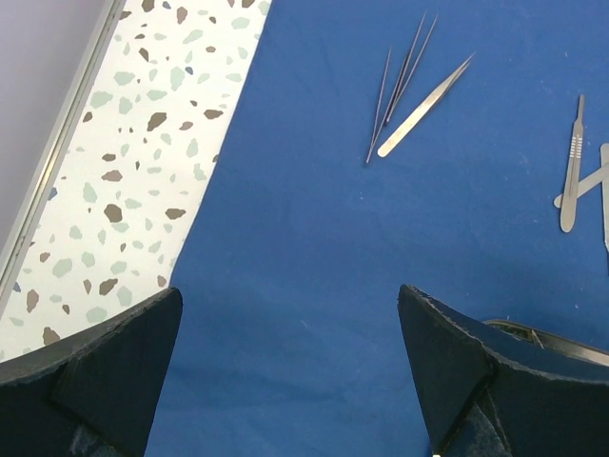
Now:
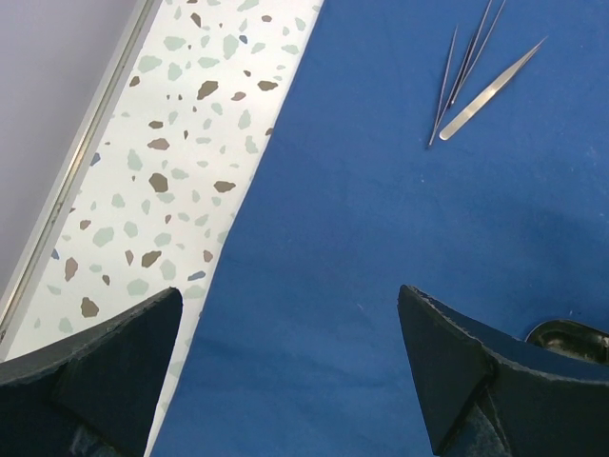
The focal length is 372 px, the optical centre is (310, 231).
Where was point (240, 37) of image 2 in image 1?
[186, 69]
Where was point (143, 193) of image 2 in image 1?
[99, 224]
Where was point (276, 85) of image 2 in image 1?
[221, 113]
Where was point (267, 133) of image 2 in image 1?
[214, 160]
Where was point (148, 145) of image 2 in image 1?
[102, 177]
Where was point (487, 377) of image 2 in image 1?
on the gripper
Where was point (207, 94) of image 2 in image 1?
[157, 126]
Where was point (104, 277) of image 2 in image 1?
[64, 307]
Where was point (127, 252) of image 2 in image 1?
[86, 282]
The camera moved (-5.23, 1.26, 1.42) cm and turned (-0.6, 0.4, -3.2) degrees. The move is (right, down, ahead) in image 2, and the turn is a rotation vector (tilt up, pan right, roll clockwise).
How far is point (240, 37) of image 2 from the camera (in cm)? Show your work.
Same point in image 1: (186, 69)
Lens distortion: small
Without the rotation = (186, 69) rotated by (0.6, -0.4, 3.2) degrees = (192, 57)
Disparity in x = 192 - 240 = -48 px
Pixels from centre = 192 - 310 = -118 px
Depth = (focal length * move right - pixels from centre * move ahead) / disparity = (372 * (-5.23) - (-118) * 1.42) / (-48) = (-1945.56 - (-167.56)) / (-48) = -1778 / (-48) = 37.0 cm
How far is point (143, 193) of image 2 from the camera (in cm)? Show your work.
Same point in image 1: (99, 224)
Lens distortion: small
Without the rotation = (99, 224) rotated by (0.6, -0.4, 3.2) degrees = (96, 208)
Disparity in x = 96 - 143 = -47 px
Pixels from centre = 96 - 310 = -214 px
Depth = (focal length * move right - pixels from centre * move ahead) / disparity = (372 * (-5.23) - (-214) * 1.42) / (-47) = (-1945.56 - (-303.88)) / (-47) = -1641.68 / (-47) = 34.9 cm
